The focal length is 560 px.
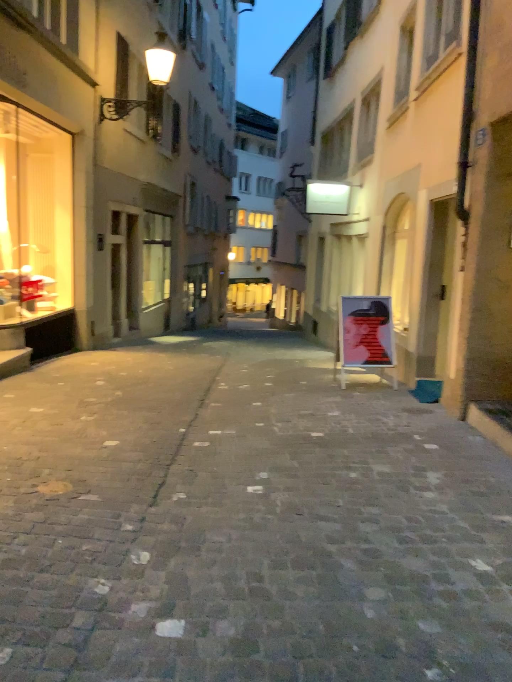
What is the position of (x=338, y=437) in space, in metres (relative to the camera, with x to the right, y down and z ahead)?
(0.67, 0.83, 4.52)

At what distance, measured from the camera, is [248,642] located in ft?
6.57

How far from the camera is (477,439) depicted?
4.43m

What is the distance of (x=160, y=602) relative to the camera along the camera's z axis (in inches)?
87.8

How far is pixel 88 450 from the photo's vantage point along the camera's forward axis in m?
3.94

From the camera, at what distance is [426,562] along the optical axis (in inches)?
102

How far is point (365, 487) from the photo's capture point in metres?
3.48

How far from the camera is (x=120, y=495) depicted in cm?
321

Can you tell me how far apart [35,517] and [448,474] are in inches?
99.9

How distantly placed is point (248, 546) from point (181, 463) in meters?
1.22

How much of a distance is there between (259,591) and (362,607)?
42 centimetres

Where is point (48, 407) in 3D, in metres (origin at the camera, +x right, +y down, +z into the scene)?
(-1.81, 0.65, 4.93)

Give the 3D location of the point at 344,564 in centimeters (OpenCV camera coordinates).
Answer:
(40, 105, 256)

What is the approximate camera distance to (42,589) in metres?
2.28

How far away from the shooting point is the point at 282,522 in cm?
298

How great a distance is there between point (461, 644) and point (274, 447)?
2310mm
